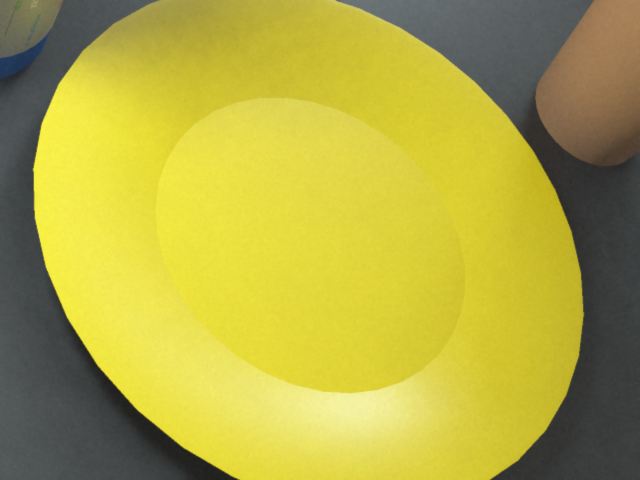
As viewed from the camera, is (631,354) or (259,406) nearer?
(259,406)

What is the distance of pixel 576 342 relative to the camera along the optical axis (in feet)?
1.932

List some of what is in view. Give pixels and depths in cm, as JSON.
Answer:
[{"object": "plate", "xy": [307, 244], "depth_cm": 57.2}]

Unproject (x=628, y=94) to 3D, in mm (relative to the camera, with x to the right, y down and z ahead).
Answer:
(133, -63, 618)

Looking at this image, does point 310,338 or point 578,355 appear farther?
point 578,355

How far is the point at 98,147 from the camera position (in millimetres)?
545

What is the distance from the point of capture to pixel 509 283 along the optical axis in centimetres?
59.7

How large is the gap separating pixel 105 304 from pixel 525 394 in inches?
6.78

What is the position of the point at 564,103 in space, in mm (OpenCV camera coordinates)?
(111, -62, 648)

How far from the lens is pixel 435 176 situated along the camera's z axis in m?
0.616

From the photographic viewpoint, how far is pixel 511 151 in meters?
0.629

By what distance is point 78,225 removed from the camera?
523mm

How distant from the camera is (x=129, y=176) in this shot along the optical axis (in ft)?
1.798

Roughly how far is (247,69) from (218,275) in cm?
9.9

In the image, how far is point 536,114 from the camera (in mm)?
667

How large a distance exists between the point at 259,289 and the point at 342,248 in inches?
1.75

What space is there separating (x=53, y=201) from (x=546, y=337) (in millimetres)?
208

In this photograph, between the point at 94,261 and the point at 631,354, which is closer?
the point at 94,261
